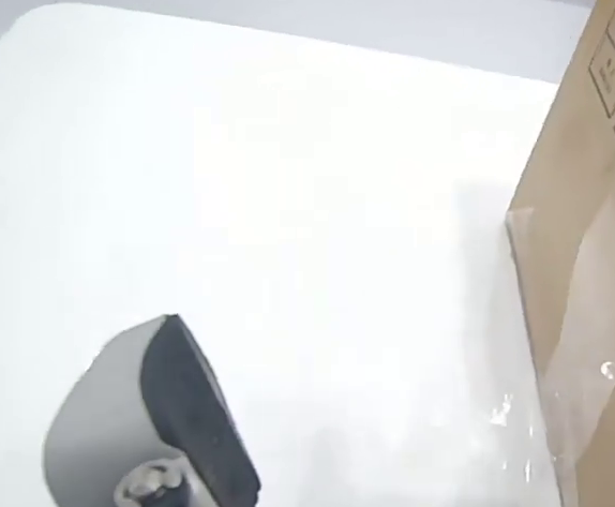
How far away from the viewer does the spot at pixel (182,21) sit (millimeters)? Depth: 393mm.
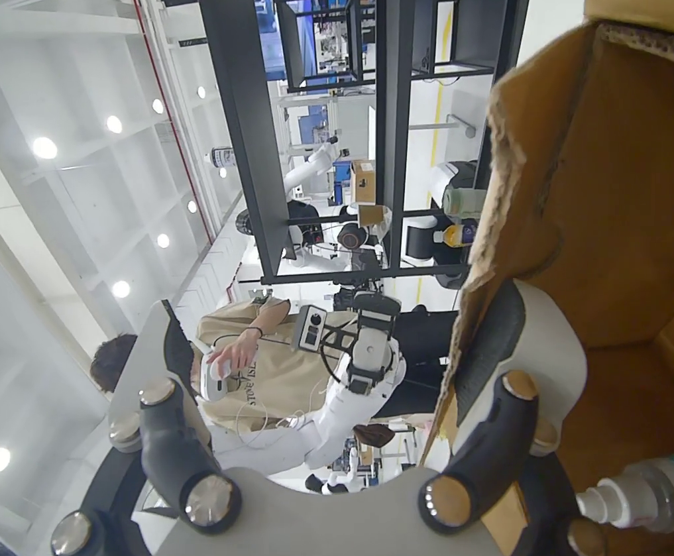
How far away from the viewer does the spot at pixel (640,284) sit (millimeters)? Depth: 207mm.
